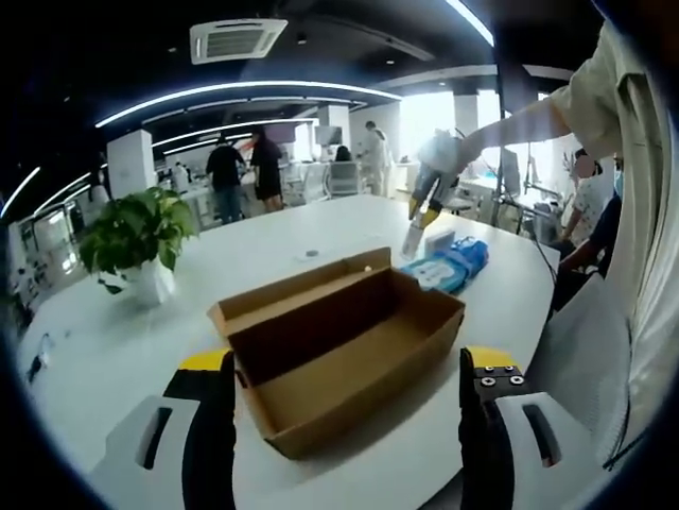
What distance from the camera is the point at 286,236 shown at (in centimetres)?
79.5

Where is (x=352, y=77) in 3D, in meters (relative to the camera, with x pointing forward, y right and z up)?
(3.797, 0.113, 3.842)

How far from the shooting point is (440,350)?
10.76 inches

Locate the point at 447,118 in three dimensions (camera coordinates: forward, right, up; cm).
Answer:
(405.0, 225.6, 304.3)

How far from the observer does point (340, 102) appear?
5.346m

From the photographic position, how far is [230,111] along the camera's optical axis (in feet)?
14.094

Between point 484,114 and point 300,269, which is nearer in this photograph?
point 300,269

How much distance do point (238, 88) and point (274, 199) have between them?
2965 millimetres

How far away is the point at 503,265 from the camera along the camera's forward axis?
0.529 meters

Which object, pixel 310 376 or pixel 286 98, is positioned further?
pixel 286 98

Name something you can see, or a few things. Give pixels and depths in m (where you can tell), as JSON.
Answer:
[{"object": "white table", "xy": [127, 340]}, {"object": "potted green plant", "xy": [138, 239]}, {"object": "brown cardboard shoe box", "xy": [340, 351], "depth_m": 0.328}]

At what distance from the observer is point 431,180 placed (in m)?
0.426

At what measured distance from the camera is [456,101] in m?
3.723

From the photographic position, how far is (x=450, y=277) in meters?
0.442

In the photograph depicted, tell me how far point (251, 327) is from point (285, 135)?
3.611 meters

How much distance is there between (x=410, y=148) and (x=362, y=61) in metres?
2.400

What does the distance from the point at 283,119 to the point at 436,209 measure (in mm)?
6491

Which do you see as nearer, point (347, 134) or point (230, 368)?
point (230, 368)
